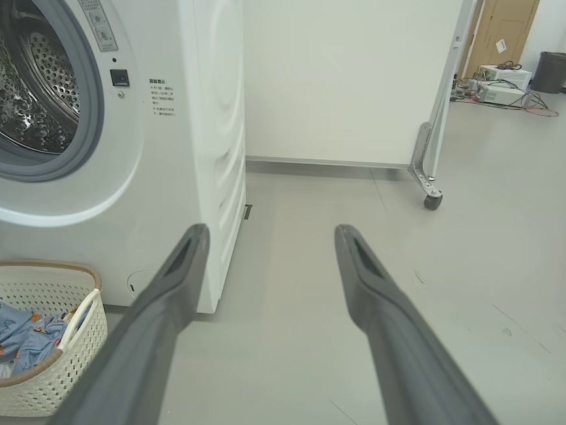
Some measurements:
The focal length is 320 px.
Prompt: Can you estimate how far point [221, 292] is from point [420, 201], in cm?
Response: 75.2 cm.

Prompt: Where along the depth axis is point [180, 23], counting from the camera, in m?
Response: 0.356 m.

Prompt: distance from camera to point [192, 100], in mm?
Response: 405 mm.

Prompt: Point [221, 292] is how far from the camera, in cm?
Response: 65.2 cm.

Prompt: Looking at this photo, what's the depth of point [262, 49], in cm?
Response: 96.6 cm.

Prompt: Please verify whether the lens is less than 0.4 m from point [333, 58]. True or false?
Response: False.

